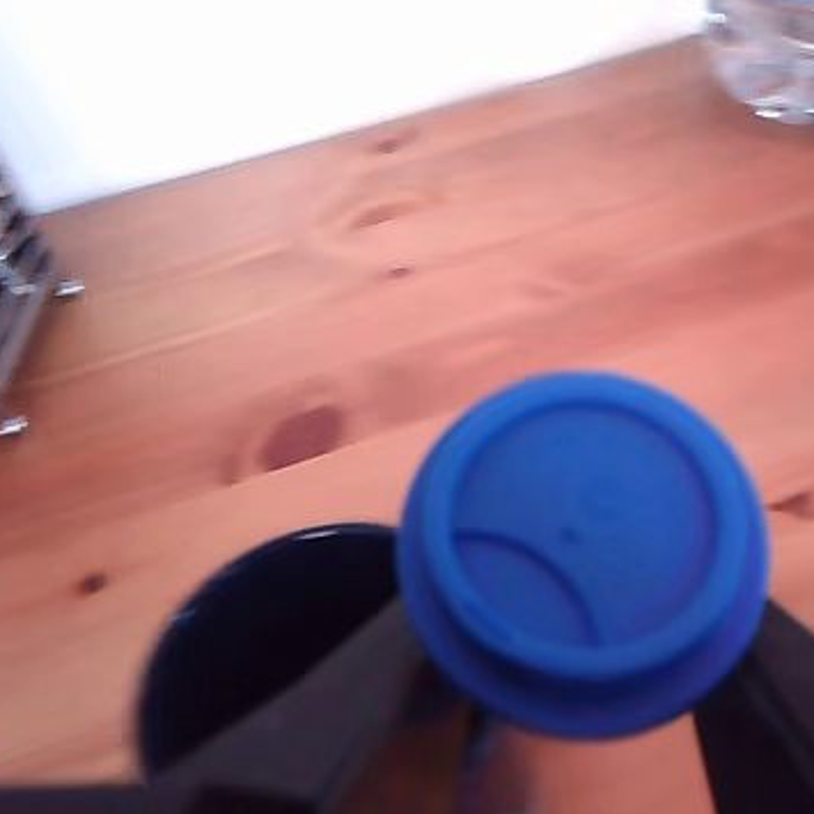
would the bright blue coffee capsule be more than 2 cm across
yes
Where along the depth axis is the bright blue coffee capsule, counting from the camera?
roughly 9.6 cm
